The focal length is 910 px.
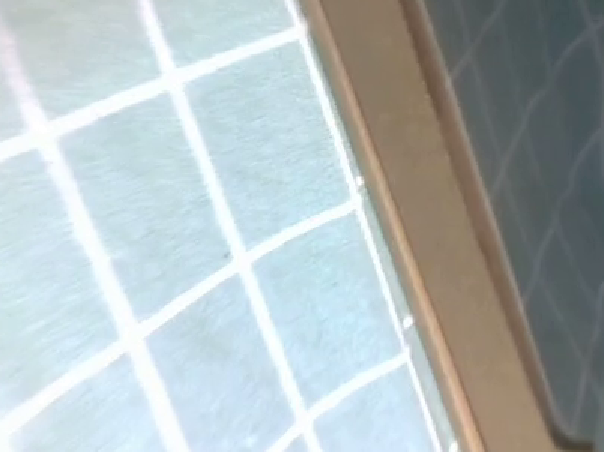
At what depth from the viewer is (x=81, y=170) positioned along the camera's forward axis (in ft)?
0.66

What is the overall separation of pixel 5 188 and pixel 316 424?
110 mm

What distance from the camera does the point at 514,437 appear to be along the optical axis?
279 mm

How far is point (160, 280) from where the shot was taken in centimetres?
21.4

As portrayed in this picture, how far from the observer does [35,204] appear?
19.1cm

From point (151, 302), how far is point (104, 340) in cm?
1.5

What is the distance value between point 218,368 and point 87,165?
6.1cm

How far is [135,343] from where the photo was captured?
8.20 inches

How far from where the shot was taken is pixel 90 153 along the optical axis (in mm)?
202

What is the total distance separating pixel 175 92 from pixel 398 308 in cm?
10.3

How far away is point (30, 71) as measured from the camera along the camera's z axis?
19.2cm

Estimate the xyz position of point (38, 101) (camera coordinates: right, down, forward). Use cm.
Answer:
(-5.5, -2.6, 19.3)

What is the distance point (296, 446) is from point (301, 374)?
0.02 metres

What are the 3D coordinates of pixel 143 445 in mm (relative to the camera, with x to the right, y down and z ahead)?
(-36, 50, 208)

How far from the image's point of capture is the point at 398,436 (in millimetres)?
276

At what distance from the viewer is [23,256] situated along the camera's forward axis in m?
0.19

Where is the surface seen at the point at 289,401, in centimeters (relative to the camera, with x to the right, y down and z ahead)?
(-0.3, 4.7, 24.3)

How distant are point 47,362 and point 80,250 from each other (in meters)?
0.03
